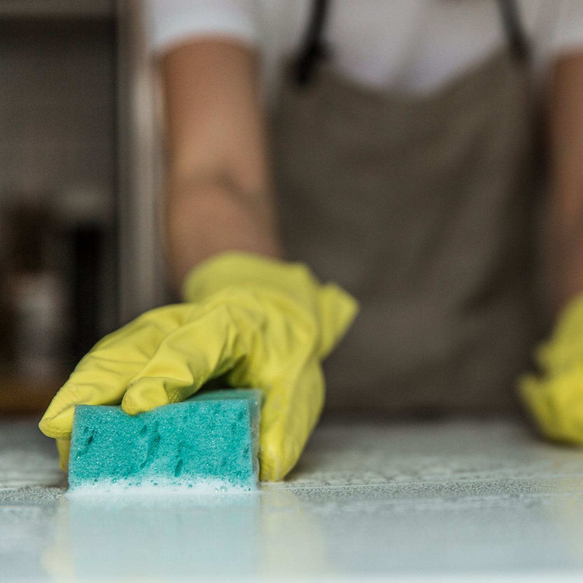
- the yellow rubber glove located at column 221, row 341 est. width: 10.6 centimeters
